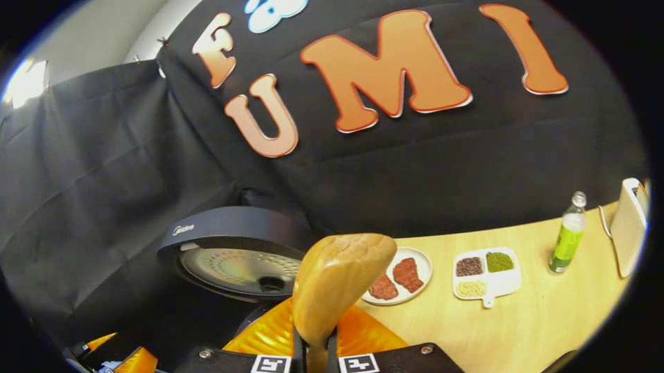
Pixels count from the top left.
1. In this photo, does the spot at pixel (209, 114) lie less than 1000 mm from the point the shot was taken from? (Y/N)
Y
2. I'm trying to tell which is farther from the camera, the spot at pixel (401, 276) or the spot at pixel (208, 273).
the spot at pixel (401, 276)
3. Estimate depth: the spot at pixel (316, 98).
around 581 mm
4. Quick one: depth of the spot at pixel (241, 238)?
around 174 mm
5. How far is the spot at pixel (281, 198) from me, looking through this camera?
around 882 mm
